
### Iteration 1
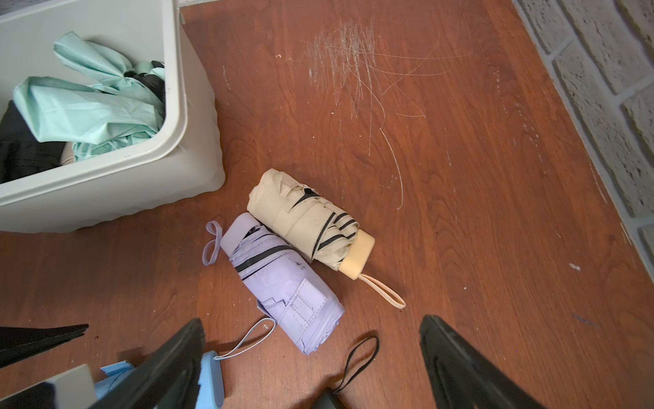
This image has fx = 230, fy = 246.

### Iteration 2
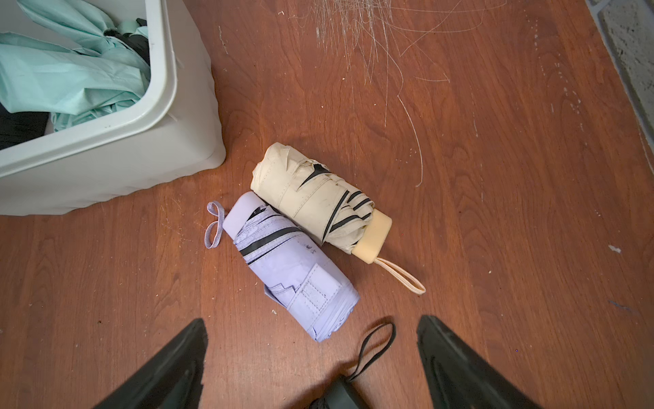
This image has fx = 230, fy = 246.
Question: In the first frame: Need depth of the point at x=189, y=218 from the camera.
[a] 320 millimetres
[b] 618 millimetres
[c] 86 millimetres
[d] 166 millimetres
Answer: a

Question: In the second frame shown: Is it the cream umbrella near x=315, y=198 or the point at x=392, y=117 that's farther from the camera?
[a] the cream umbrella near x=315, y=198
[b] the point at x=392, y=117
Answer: b


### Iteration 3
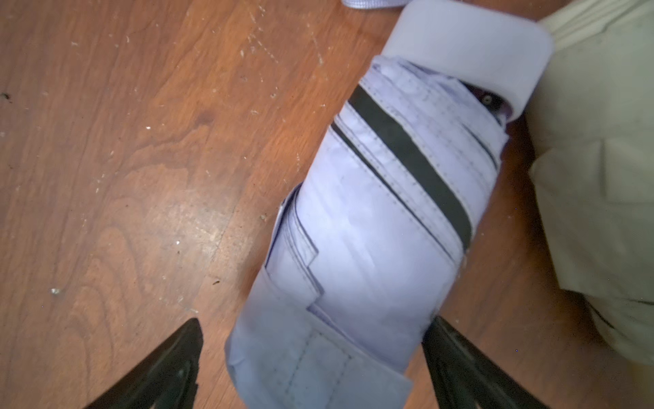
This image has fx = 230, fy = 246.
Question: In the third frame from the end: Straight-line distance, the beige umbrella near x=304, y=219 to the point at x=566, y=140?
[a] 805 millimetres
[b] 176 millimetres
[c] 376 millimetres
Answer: c

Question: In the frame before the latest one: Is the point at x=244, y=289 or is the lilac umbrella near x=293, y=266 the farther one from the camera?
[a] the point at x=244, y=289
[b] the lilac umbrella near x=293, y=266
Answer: a

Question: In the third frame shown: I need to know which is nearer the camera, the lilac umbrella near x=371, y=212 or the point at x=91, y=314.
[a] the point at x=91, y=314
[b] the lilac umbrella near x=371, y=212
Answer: b

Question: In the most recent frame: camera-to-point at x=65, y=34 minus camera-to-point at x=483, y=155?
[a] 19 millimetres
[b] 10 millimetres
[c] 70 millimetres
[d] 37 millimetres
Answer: d

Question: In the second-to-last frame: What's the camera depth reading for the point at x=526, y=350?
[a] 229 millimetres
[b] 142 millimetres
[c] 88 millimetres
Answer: a

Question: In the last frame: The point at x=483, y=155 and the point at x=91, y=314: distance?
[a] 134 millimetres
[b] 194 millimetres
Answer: b

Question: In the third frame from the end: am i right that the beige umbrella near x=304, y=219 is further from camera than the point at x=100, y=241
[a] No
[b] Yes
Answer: a

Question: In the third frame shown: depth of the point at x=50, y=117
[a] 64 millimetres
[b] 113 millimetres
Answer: b

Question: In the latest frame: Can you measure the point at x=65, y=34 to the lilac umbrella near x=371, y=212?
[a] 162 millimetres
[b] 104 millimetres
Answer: a

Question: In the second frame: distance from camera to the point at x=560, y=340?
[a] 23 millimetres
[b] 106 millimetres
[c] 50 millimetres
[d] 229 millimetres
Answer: d

